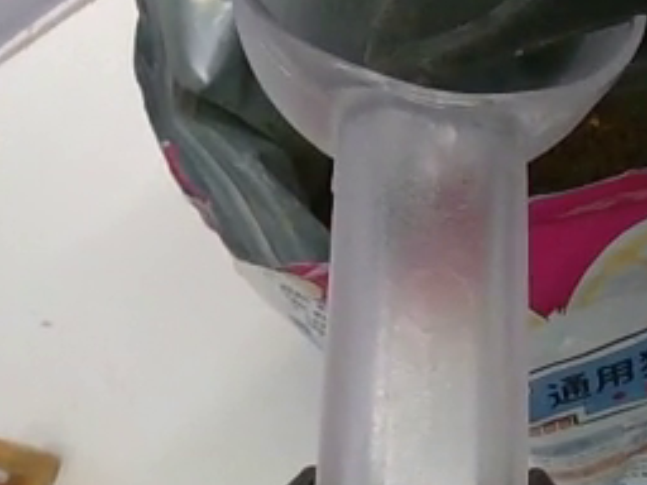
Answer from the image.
If I'm looking through this camera, how far away is the spot at pixel [72, 279] in m?
Approximately 0.664 m.
Which is closer: the spot at pixel [132, 140], the spot at pixel [342, 478]?
The nearer one is the spot at pixel [342, 478].
For this image, is the camera closer to the spot at pixel [46, 13] or not, when compared with the spot at pixel [390, 327]? Return a boolean.
False
How far away does the spot at pixel [337, 16] sit from the point where this was shot in m?
Around 0.164 m.
how far away is the spot at pixel [337, 16] from the spot at pixel [132, 140]
Answer in m.
I'd say 0.534 m.
Depth to the spot at pixel [13, 84], please. Answer in m.
I'd estimate 0.742 m.
So how far is the spot at pixel [46, 13] from the spot at pixel [72, 279] in m?
My estimate is 0.202 m.
